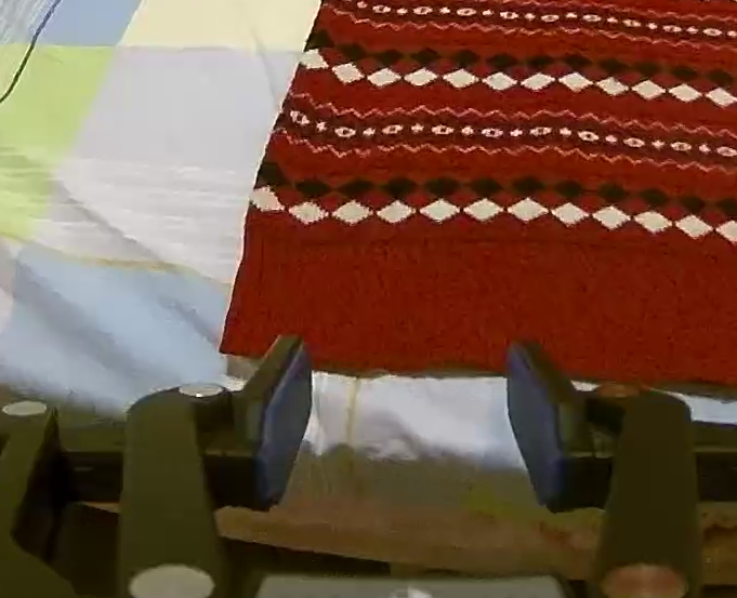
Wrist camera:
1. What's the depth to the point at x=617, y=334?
393 millimetres
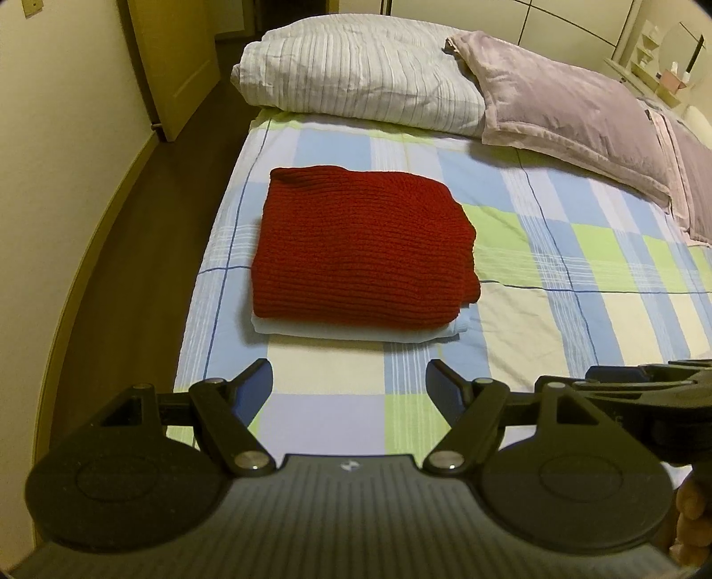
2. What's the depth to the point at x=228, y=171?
1286 millimetres
